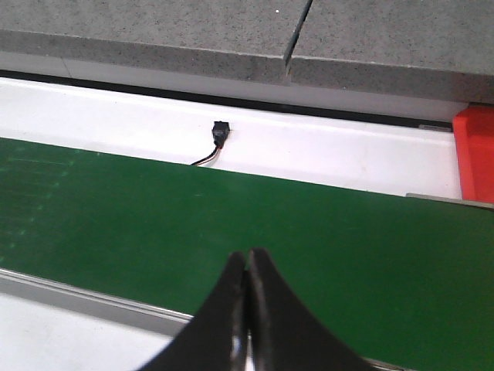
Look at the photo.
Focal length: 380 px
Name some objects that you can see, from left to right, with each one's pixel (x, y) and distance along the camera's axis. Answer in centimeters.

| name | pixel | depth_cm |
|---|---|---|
| black cable connector | [221, 131] | 50.3 |
| red plastic bin | [473, 127] | 46.7 |

